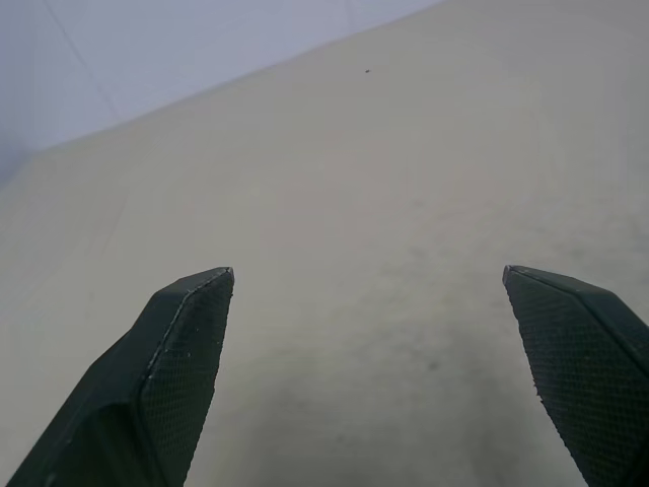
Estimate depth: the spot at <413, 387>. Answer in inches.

5.4 in.

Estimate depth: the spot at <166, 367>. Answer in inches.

2.5 in.

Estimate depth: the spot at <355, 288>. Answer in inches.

7.1 in.

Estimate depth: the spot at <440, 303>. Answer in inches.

6.3 in.

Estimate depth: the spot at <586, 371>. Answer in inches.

2.7 in.

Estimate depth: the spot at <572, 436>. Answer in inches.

2.9 in.

